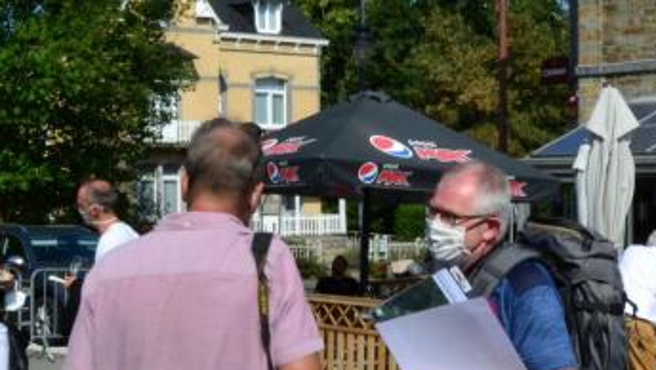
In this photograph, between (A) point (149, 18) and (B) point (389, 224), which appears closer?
(A) point (149, 18)

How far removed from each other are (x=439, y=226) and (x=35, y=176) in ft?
80.5

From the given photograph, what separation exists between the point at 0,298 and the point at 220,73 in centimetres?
3892

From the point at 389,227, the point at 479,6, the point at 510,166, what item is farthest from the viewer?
the point at 479,6

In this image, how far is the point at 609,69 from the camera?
20811mm

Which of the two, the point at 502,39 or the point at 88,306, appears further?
the point at 502,39

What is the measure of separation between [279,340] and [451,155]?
9779mm

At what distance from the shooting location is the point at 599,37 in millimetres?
20981

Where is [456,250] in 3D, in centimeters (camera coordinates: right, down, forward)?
(36, 19, 377)

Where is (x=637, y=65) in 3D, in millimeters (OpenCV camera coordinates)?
(4802, -1850, 20440)

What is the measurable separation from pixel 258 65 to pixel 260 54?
0.42 metres

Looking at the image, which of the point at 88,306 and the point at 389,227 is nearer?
the point at 88,306

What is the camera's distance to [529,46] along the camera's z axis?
147 ft

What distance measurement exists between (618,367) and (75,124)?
25446mm

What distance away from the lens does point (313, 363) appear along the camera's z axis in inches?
124

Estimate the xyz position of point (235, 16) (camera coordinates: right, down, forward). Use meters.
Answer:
(-3.21, -5.90, 47.10)

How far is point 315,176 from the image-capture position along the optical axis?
39.1ft

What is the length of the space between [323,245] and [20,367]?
3506cm

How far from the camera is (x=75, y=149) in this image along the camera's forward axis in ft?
93.7

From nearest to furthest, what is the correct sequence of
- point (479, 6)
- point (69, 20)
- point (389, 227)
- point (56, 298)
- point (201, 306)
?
point (201, 306)
point (56, 298)
point (69, 20)
point (389, 227)
point (479, 6)

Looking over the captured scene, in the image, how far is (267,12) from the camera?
4758cm

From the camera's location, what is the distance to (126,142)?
29.7 meters

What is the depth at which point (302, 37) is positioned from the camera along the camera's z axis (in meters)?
48.2
